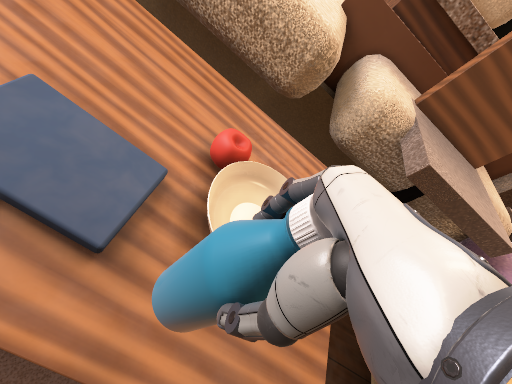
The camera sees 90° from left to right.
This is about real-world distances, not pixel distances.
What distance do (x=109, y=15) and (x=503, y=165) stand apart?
155.4 cm

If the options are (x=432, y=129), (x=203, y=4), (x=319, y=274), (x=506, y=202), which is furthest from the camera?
(x=506, y=202)

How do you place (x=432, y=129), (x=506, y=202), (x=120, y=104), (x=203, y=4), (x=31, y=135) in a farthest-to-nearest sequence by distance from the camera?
(x=506, y=202) > (x=432, y=129) > (x=203, y=4) > (x=120, y=104) > (x=31, y=135)

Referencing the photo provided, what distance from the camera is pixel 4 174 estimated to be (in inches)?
11.43

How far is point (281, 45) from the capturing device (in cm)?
69.5

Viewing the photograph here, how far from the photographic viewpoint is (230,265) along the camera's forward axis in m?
0.162

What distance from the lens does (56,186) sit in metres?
0.314

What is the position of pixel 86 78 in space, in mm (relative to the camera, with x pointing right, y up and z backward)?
(-291, 195, -441)

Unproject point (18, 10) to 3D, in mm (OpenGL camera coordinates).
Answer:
(-394, 301, -426)

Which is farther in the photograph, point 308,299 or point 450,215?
point 450,215

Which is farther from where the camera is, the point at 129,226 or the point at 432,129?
the point at 432,129

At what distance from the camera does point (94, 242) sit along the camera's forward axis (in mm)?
311

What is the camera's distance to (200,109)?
57.1 cm

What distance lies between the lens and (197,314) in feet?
0.646

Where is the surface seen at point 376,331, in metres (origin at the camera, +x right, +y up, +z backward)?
(0.032, -0.038, -0.069)

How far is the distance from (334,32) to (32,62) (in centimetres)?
68.6

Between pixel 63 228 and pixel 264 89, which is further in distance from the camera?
pixel 264 89

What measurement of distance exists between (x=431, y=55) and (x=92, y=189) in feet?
3.908

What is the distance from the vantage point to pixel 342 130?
0.826 m

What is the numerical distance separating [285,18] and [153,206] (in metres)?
0.584

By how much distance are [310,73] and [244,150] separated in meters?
0.398

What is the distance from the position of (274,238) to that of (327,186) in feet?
0.151

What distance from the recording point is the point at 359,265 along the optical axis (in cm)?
8.2
